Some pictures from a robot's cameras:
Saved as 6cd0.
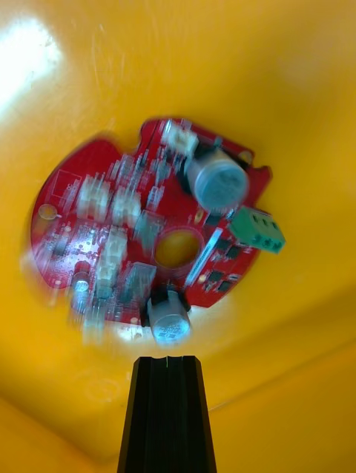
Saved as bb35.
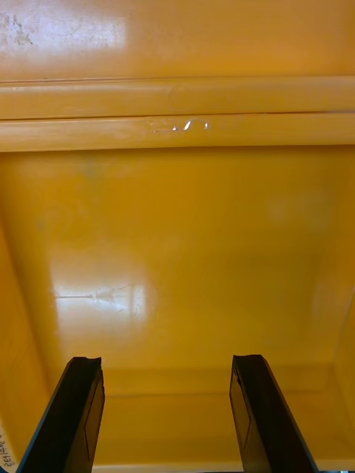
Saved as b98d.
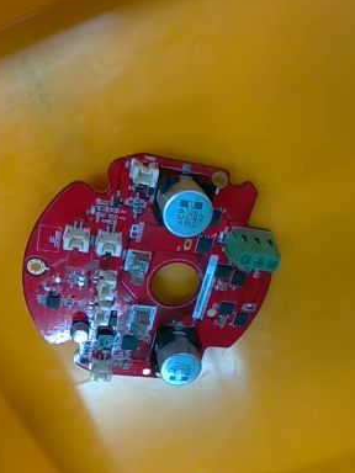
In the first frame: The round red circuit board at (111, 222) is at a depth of 4.2 inches.
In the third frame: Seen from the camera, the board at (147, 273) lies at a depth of 6.8 inches.
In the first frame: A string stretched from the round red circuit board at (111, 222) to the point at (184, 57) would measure 2.4 inches.
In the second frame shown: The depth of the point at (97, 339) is 11.1 inches.
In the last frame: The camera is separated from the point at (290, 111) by 6.4 inches.
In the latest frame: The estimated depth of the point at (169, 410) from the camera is 8.5 inches.
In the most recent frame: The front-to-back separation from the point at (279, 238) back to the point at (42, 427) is 1.5 inches.
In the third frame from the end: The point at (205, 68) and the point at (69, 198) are 2.5 inches apart.
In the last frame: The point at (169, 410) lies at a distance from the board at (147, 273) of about 3.1 inches.
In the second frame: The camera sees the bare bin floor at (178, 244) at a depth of 9.4 inches.
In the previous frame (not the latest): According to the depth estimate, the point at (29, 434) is 10.6 inches from the camera.
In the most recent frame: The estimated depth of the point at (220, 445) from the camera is 8.9 inches.
